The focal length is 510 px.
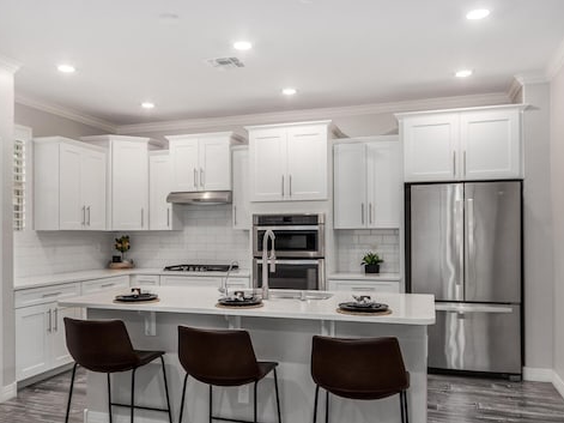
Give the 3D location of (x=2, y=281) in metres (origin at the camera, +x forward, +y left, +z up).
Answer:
(4.05, 2.27, -0.56)

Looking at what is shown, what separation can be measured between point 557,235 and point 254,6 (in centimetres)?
325

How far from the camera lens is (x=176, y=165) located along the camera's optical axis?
19.7ft

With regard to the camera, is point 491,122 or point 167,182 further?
point 167,182

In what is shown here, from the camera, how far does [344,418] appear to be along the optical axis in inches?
118

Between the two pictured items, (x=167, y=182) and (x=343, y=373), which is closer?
(x=343, y=373)

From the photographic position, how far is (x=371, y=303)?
2.92 meters

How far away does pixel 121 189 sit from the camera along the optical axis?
599 centimetres

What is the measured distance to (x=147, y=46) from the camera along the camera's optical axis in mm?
3947

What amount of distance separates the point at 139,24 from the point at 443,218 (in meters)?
3.16

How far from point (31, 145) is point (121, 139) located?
1.08m

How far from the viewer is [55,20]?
3.43m

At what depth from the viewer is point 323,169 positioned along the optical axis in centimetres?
545

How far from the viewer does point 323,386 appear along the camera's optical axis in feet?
8.56

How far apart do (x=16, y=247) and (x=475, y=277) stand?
4445 millimetres

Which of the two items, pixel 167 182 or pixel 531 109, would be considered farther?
pixel 167 182

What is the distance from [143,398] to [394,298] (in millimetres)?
1812

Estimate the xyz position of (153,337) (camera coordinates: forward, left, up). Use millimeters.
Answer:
(3405, 864, -848)

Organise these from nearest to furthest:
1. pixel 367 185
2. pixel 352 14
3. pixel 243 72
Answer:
pixel 352 14 < pixel 243 72 < pixel 367 185

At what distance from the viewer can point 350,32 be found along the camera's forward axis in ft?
12.4

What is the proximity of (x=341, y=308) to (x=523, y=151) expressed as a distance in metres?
2.94

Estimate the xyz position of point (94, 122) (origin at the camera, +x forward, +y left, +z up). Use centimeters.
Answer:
(631, 233, 110)

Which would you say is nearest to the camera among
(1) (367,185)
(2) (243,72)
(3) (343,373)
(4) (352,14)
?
(3) (343,373)
